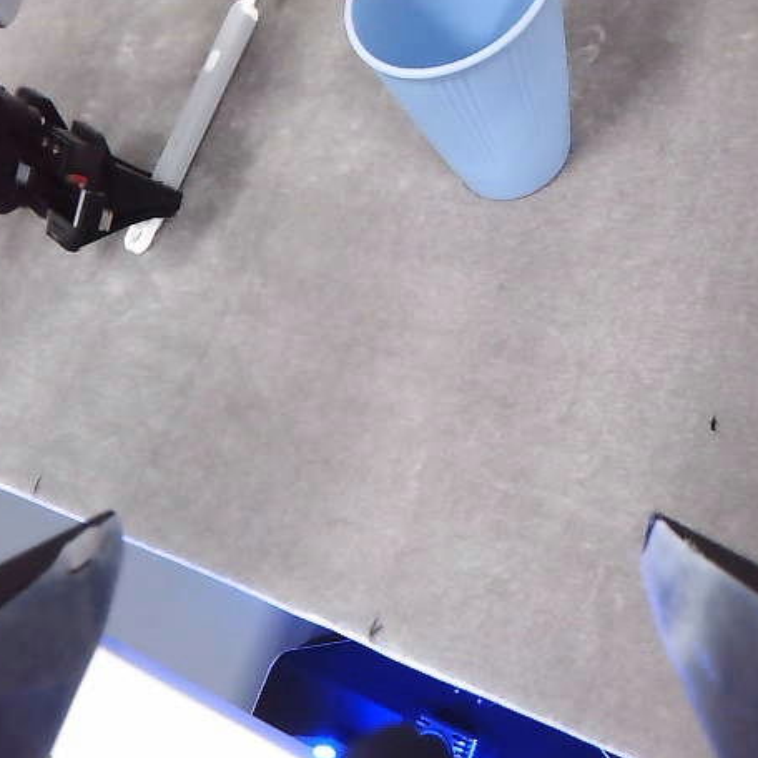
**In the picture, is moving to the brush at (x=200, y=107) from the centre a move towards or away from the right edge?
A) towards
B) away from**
B

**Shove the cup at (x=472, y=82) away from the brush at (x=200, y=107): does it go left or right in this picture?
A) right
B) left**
A

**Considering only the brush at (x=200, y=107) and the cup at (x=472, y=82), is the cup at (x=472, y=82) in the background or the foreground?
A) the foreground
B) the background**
A

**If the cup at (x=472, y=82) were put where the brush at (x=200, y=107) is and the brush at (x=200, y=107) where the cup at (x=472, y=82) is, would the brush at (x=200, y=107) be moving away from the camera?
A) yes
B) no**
B

